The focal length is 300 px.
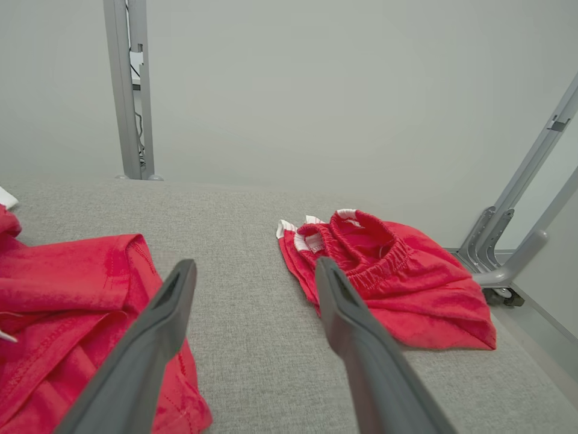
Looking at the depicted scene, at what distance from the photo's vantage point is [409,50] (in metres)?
0.641

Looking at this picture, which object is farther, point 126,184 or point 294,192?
point 294,192

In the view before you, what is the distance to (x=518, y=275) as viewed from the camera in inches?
34.89

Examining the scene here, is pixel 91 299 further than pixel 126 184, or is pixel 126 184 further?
pixel 126 184

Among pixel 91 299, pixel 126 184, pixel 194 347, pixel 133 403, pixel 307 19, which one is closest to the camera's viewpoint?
pixel 133 403

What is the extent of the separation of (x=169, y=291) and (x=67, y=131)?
2.149 feet

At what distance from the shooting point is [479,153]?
823 millimetres

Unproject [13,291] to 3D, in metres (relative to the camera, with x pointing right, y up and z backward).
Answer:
(-0.145, -0.040, -0.137)

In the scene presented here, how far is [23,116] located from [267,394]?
0.682 m

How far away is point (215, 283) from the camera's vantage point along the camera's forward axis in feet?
0.780

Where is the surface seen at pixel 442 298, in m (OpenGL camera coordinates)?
(0.121, -0.065, -0.253)

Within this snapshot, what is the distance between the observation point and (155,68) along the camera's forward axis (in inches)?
21.42

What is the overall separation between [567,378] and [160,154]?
1.121 metres

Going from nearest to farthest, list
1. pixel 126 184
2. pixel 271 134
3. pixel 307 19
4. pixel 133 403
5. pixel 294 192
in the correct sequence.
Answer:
pixel 133 403 < pixel 126 184 < pixel 294 192 < pixel 307 19 < pixel 271 134

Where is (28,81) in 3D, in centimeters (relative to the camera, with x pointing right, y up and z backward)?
(-48.6, 25.6, -48.8)

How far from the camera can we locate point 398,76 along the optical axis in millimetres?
665

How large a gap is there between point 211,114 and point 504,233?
37.05 inches

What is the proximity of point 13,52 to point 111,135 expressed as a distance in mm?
212

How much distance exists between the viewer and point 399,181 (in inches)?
32.24

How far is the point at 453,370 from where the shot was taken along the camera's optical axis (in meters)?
0.236

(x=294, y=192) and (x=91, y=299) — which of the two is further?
(x=294, y=192)

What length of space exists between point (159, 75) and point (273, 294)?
51.7cm

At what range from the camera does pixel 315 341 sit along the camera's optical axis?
21.6cm
